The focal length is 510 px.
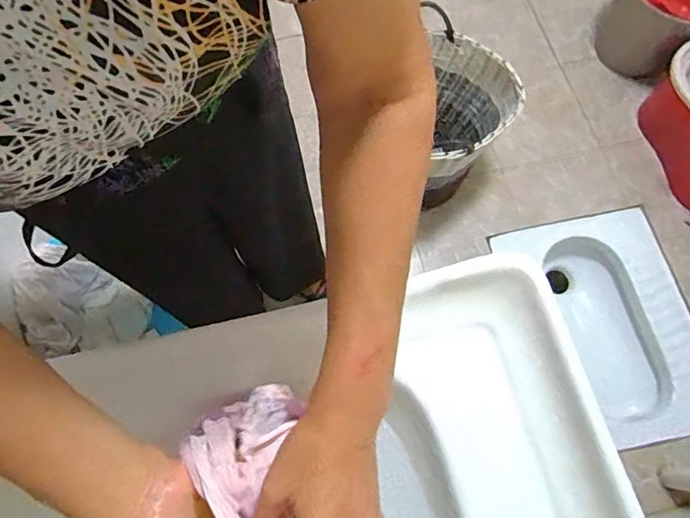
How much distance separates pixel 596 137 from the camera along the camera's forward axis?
5.288 ft

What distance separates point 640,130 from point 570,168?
0.872ft

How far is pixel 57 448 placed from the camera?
1.061ft

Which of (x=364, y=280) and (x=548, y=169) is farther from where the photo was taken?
(x=548, y=169)

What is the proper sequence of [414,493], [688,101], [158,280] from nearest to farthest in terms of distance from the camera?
1. [414,493]
2. [158,280]
3. [688,101]

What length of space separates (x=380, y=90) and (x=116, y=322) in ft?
3.418

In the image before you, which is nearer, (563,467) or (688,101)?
(563,467)

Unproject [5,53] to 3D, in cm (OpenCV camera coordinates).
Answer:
(-15.3, -9.2, 21.4)

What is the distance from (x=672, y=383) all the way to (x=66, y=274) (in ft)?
4.919

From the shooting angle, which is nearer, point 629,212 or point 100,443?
point 100,443

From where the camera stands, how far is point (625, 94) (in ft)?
5.282

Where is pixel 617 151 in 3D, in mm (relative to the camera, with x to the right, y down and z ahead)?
(814, -333, 1575)

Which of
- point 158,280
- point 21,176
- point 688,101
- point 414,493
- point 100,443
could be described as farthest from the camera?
point 688,101

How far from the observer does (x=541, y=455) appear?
504 mm

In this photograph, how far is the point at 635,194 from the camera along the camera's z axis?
1.519 meters

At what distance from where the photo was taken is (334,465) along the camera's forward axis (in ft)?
1.121

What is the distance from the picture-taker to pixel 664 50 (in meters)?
1.556

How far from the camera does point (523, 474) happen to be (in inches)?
20.15

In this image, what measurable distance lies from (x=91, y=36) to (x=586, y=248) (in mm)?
1550

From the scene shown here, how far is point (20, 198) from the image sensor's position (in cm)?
31.9

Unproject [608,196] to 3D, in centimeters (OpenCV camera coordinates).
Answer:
(76.1, -19.1, 153.4)

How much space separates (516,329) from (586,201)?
1159 millimetres

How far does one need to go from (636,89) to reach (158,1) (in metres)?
1.737
